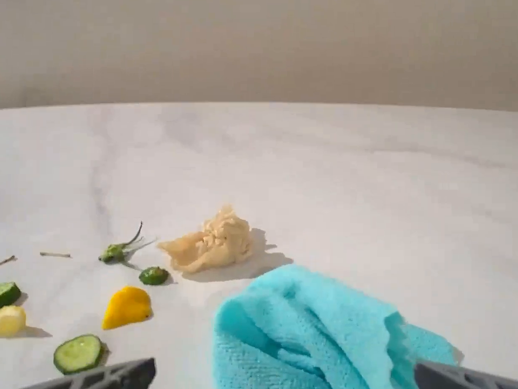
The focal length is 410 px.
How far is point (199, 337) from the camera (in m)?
0.243
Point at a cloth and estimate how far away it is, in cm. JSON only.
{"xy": [313, 359], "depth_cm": 18.6}
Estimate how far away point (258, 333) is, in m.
0.202
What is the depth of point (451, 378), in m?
0.092
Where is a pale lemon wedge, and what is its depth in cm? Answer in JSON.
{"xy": [9, 321], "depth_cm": 24.0}
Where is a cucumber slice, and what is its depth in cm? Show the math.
Location: (80, 353)
Endpoints: (53, 362), (102, 346)
Size in pixels = sqrt((102 - 53)^2 + (362 - 346)^2) = 52 px
Physical size: about 2.9 cm
Depth = focal length * physical size / size in pixels = 410 * 2.9 / 52 = 22.9 cm
